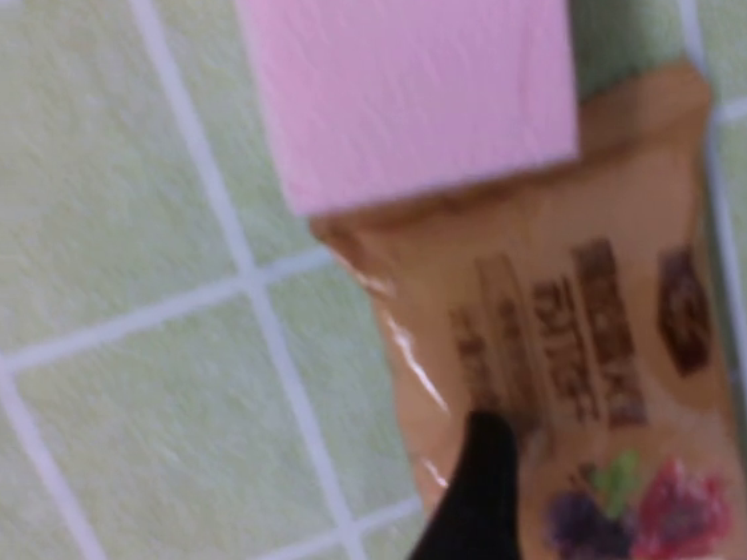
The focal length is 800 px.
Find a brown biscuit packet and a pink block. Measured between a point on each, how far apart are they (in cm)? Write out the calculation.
Brown biscuit packet: pixel (540, 299), depth: about 11.7 cm
Pink block: pixel (411, 48), depth: about 9.0 cm
Offset across the image: about 3.5 cm
Depth offset = 11.7 - 9.0 = 2.7 cm
Total distance = sqrt(offset across the image^2 + depth offset^2) = sqrt(3.5^2 + 2.7^2) = 4.4 cm
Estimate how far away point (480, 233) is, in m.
0.115
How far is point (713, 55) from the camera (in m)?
0.135
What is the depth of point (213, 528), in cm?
13.6
